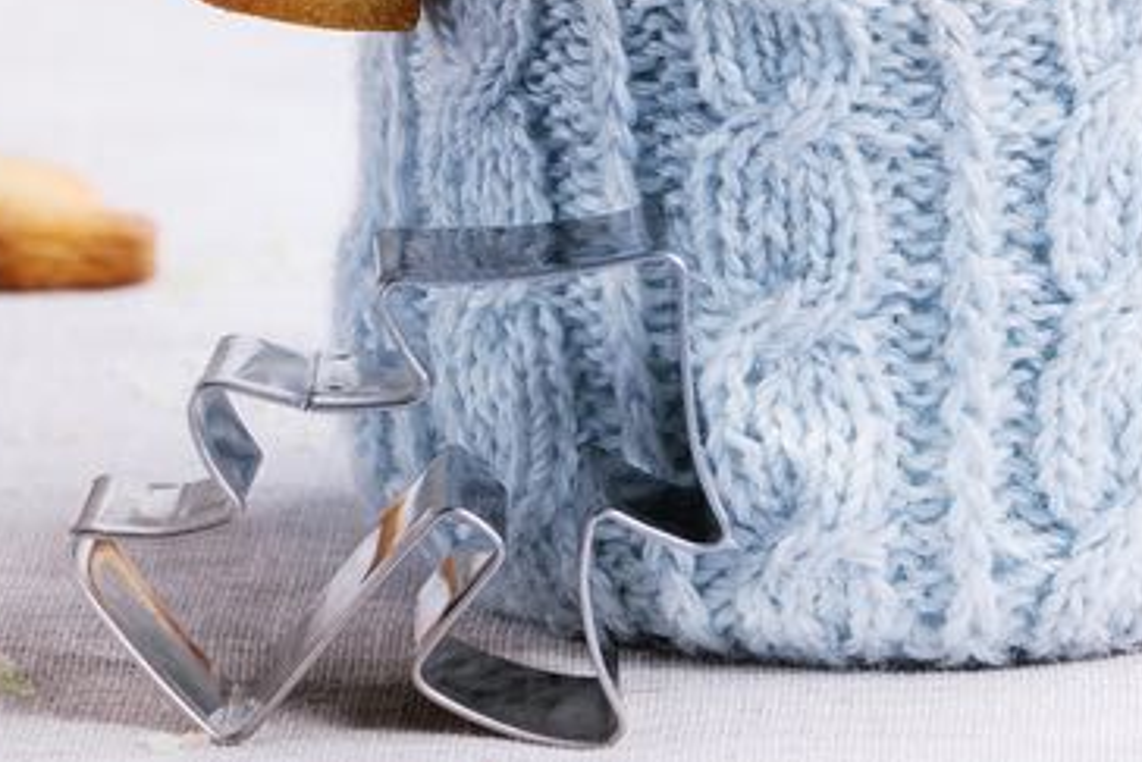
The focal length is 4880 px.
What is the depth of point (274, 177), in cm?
61.5
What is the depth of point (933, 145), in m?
0.417
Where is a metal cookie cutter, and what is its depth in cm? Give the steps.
Position in the image: (418, 515)
Edge pixels: (130, 647), (688, 359)
Apparent span = √((688 − 130)² + (647 − 359)²) = 628 px
Real span ≈ 5.5 cm
Depth = focal length × real span ÷ apparent span = 4880 × 5.5 ÷ 628 = 42.7 cm
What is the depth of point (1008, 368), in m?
0.422
